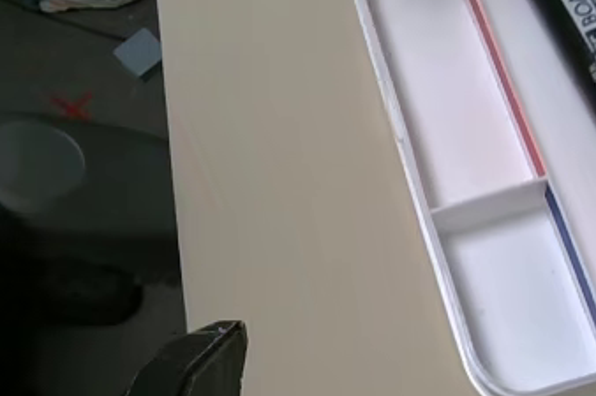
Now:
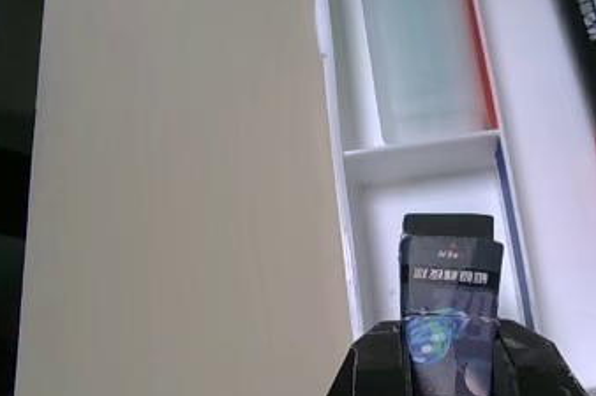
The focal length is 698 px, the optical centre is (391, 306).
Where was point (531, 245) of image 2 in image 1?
[588, 261]
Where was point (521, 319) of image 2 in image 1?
[588, 316]
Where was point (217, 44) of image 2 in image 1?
[312, 146]
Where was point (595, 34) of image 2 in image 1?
out of view
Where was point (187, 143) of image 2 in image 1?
[302, 223]
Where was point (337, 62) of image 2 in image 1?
[410, 145]
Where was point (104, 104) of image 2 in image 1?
[232, 204]
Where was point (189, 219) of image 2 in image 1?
[314, 280]
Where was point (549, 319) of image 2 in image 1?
out of view
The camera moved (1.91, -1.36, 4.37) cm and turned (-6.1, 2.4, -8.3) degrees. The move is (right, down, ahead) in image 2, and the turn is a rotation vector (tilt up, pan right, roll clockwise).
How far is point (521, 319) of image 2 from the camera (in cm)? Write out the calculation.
Same point in image 1: (588, 316)
Lens distortion: small
Corrected for the turn = (588, 316) rotated by (6.1, -2.4, 8.3) degrees = (559, 268)
Parallax in y = 268 - 319 = -51 px
Pixels from centre = 268 - 306 = -38 px
Depth = (focal length * move down - pixels from centre * move ahead) / parallax = (698 * (-1.36) - (-38) * 4.37) / (-51) = (-949.28 - (-166.06)) / (-51) = -783.22 / (-51) = 15.4 cm
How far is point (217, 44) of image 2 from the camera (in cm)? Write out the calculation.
Same point in image 1: (312, 146)
Lens distortion: small
Corrected for the turn = (312, 146) rotated by (6.1, -2.4, 8.3) degrees = (310, 52)
Parallax in x = 310 - 217 = 93 px
Pixels from centre = 310 - 391 = -81 px
Depth = (focal length * move right - pixels from centre * move ahead) / parallax = (698 * 1.91 - (-81) * 4.37) / 93 = (1333.18 - (-353.97)) / 93 = 1687.15 / 93 = 18.1 cm
